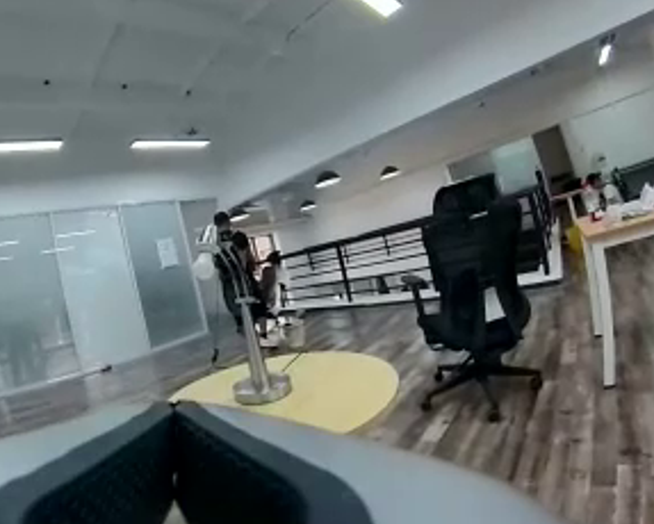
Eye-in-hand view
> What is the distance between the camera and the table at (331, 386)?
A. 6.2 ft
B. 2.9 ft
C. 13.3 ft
B
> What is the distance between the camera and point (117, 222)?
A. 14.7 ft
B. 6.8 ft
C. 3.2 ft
A
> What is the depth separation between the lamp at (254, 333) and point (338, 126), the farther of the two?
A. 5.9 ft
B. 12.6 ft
B
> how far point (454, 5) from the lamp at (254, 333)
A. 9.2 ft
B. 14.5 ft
B
